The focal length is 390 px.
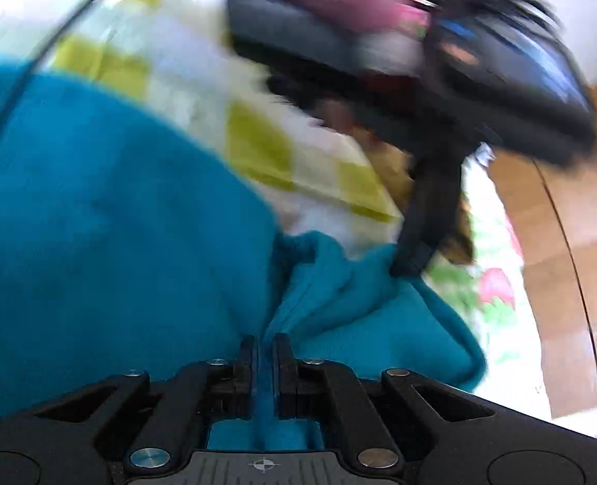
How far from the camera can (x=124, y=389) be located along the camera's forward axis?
7.5 centimetres

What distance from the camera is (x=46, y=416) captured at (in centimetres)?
6.0

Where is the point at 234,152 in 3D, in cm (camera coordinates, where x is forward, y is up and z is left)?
(22.5, 5.3, 3.8)

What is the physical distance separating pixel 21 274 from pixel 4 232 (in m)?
0.017

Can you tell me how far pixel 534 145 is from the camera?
0.139m

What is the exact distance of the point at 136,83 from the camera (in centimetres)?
18.7

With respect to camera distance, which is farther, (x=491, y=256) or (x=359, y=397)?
(x=491, y=256)

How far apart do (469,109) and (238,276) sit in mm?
126

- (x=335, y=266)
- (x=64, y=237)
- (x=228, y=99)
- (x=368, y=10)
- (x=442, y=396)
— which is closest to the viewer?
(x=442, y=396)

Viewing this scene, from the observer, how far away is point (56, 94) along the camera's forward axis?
14.1 centimetres

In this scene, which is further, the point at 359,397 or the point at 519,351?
the point at 519,351

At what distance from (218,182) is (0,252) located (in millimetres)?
107

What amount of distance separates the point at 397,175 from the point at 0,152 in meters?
0.340

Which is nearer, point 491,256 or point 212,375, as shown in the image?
point 212,375

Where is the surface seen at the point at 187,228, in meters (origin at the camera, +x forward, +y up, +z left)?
(0.168, 0.006, 0.049)

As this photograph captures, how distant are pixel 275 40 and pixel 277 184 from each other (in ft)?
0.322

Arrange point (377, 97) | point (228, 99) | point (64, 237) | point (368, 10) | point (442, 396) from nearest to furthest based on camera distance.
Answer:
point (442, 396)
point (64, 237)
point (368, 10)
point (377, 97)
point (228, 99)

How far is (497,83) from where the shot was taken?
4.97 inches

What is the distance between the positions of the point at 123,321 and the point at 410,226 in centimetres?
15.3

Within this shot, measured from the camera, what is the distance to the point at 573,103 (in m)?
0.120

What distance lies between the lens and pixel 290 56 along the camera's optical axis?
0.172 meters

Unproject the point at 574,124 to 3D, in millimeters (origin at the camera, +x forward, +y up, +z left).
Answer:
(123, 48, -113)

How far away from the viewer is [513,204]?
1.990 metres
